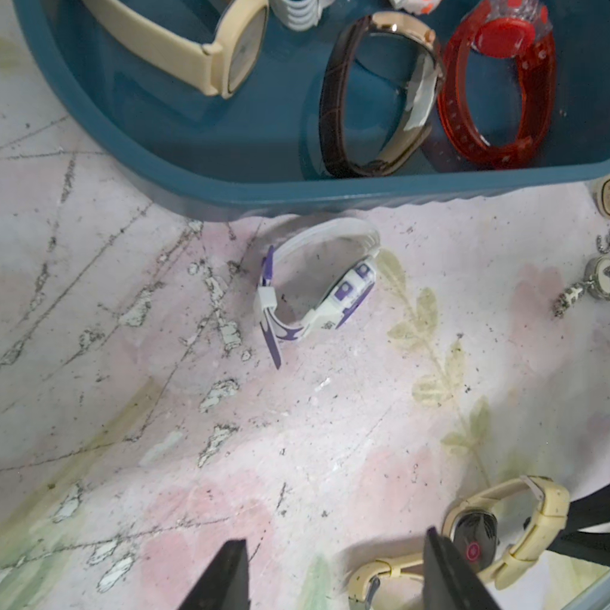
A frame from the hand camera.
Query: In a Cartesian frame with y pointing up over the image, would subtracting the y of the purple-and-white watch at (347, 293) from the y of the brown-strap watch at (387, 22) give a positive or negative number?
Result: Positive.
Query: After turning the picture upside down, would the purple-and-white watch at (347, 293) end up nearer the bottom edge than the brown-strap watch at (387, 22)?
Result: No.
